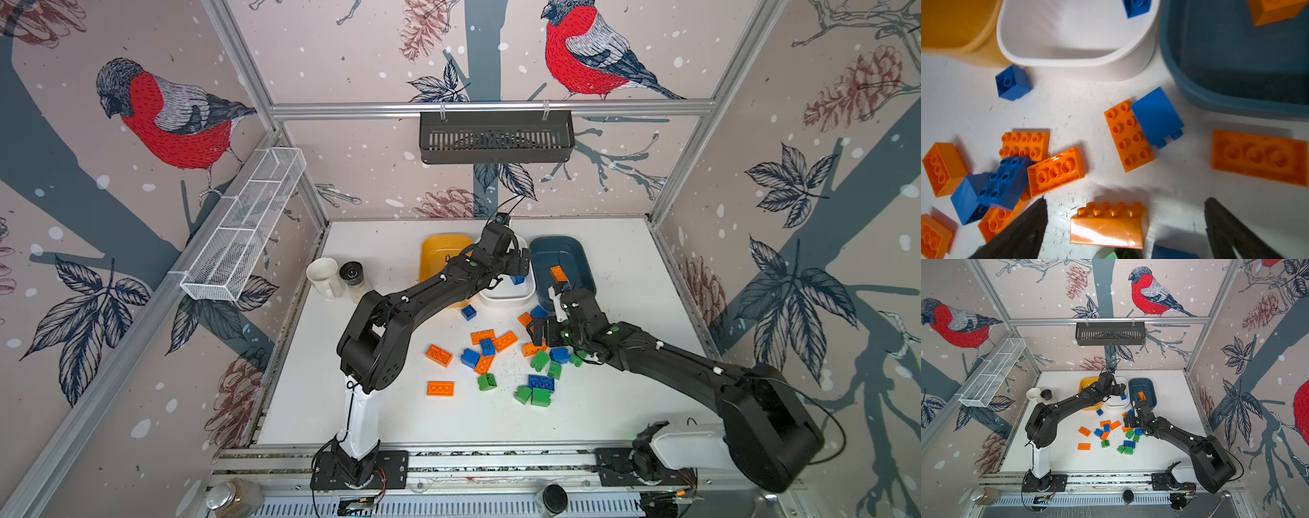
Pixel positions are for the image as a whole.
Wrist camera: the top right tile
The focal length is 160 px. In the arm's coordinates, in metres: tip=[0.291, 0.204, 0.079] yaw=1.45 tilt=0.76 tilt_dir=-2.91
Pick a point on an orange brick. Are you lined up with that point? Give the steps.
Orange brick: at (1109, 226)
Where the gripper would land if it went straight down: (1145, 185)
Gap right in the image: about -0.025 m
Gap up in the image: about -0.025 m
Image right, in the arm's axes = (cos(yaw), sin(yaw)) = (cos(1.45), sin(1.45)) = (0.121, 0.993)
Image up, in the arm's axes = (-sin(yaw), cos(yaw)) = (-0.993, 0.121)
Move = gap right * image right + gap up * image up = -0.025 * (0.121, 0.993) + (-0.025) * (-0.993, 0.121) = (0.022, -0.028) m
Goal = tip + move = (0.291, 0.204) + (0.022, -0.028) = (0.313, 0.176) m
Length of the move = sqrt(0.022^2 + (-0.028)^2) = 0.036 m
Lined up (within 0.02 m)? 0.036 >= 0.02, so no
